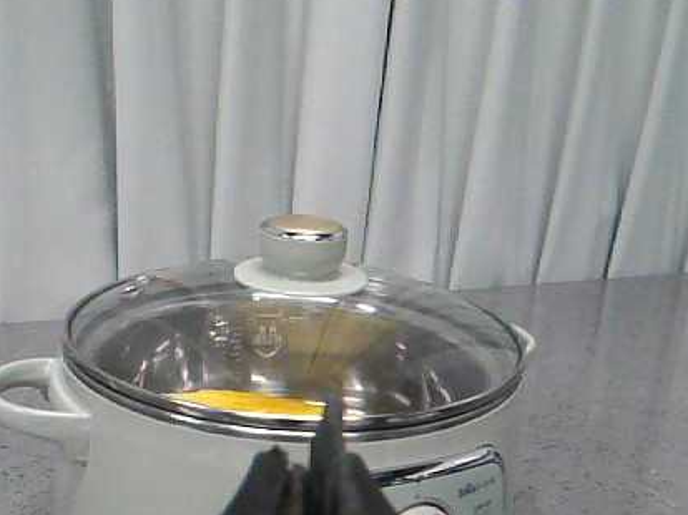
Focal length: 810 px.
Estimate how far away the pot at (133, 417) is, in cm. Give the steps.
Real span ≈ 23.0 cm
Edges: (7, 426), (515, 398)
Apparent span = √((515 − 7)² + (426 − 398)²) = 509 px
Depth = focal length × real span / apparent span = 810 × 23.0 / 509 = 36.6 cm
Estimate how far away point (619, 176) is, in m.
1.086
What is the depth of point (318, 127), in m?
0.883
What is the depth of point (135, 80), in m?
0.781
